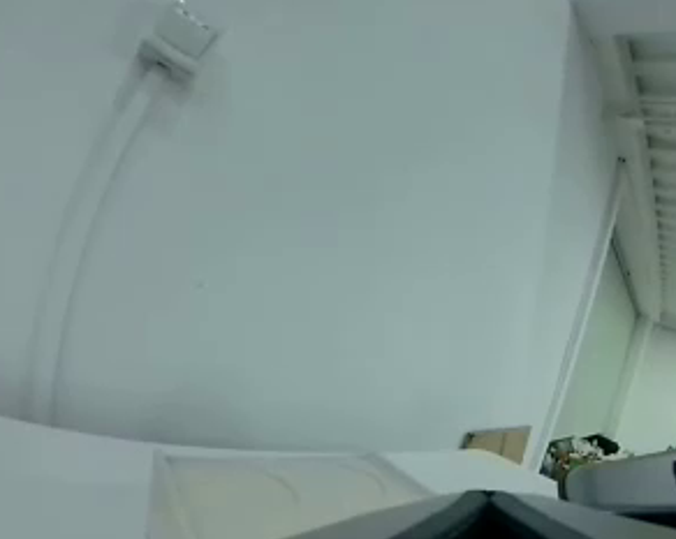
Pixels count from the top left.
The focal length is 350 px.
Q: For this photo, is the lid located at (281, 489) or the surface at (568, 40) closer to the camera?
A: The lid located at (281, 489)
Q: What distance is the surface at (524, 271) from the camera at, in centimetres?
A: 113.3 centimetres
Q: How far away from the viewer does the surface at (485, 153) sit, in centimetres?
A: 88.8 centimetres
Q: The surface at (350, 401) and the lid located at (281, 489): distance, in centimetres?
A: 46.9 centimetres
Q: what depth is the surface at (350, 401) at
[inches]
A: 29.2 inches
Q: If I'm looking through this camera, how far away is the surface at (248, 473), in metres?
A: 0.303 metres
